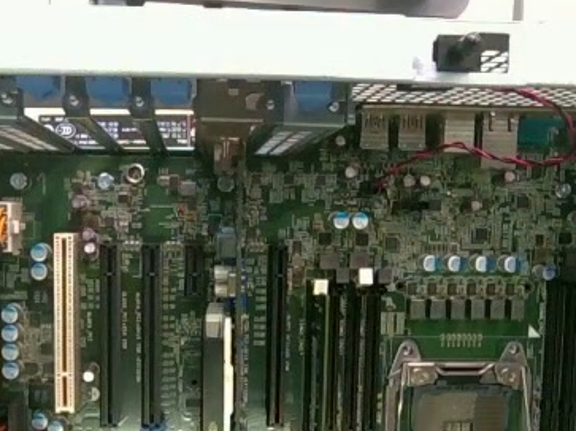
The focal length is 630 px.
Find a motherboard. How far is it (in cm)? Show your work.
Position in the image: (334, 305)
Endpoints: (2, 316), (549, 316)
Apparent size = 549 - 2 = 547 px
Real size ≈ 27.3 cm
Depth = focal length × real size / apparent size = 630 × 27.3 / 547 = 31.4 cm
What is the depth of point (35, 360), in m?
0.30
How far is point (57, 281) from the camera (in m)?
0.29
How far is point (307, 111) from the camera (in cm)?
19.6
